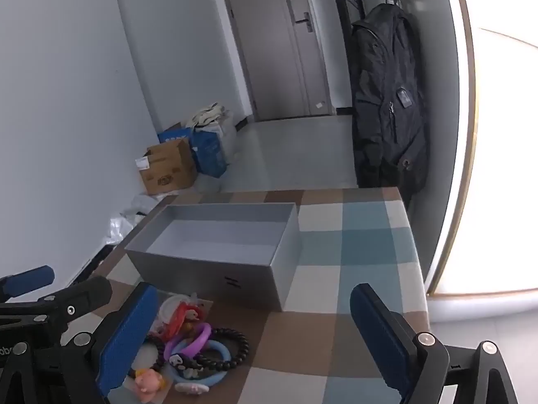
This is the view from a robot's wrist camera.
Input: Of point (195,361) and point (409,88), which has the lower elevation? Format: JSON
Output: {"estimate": "point (195,361)"}
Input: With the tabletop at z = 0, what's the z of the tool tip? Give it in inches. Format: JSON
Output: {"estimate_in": 4.1}
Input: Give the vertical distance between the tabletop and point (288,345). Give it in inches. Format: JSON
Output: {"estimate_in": 0.0}
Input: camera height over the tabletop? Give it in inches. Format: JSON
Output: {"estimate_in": 8.0}
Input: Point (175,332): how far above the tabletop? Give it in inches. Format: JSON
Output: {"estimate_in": 0.8}
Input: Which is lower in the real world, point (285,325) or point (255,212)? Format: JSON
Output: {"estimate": "point (285,325)"}
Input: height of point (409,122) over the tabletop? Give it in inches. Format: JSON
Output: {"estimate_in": 2.8}
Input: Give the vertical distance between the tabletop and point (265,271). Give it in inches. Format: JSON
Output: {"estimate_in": 2.2}
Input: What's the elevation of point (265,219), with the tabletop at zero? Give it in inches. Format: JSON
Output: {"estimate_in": 1.5}
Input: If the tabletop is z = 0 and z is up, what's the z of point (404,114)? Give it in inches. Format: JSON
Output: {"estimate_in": 3.5}
